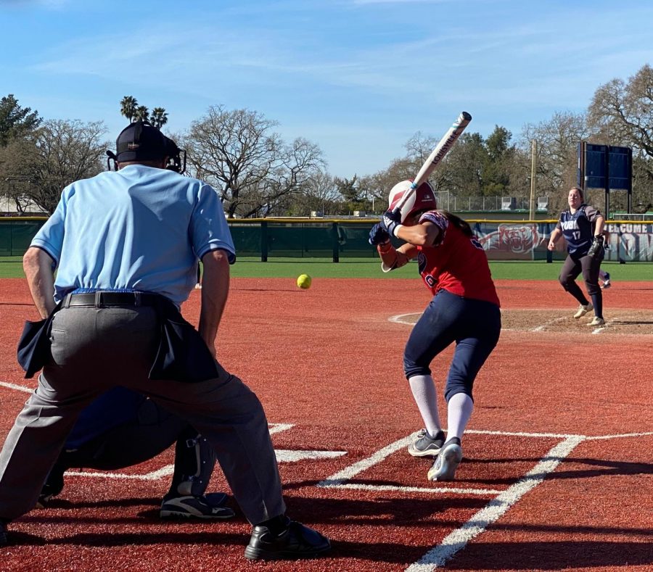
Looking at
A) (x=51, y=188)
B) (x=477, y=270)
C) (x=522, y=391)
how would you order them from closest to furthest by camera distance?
(x=477, y=270)
(x=522, y=391)
(x=51, y=188)

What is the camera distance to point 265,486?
366 centimetres

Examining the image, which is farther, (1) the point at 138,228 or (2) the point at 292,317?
(2) the point at 292,317

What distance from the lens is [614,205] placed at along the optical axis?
66000mm

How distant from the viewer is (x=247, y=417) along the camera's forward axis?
3678 millimetres

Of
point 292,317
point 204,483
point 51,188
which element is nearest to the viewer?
point 204,483

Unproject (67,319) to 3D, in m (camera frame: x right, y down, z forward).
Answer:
(-1.04, 0.13, 3.48)

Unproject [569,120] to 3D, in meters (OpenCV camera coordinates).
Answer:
(19.91, -13.57, 71.25)

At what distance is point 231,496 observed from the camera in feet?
15.5

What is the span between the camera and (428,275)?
5.46 m

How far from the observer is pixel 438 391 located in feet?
26.3

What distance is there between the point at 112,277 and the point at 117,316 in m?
0.18

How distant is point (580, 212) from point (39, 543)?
1069 centimetres

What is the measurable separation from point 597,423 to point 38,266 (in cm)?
454

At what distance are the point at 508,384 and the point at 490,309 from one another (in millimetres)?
3255

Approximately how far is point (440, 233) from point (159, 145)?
1.86m

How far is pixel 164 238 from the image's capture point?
355cm

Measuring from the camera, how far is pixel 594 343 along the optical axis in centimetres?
1123

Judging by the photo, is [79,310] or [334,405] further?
[334,405]

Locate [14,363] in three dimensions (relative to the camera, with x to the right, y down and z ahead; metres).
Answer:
(-3.38, 0.84, 9.39)

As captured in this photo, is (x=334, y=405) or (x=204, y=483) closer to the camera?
(x=204, y=483)

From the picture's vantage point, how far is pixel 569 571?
3.58 metres

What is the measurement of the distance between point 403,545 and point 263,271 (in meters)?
25.5
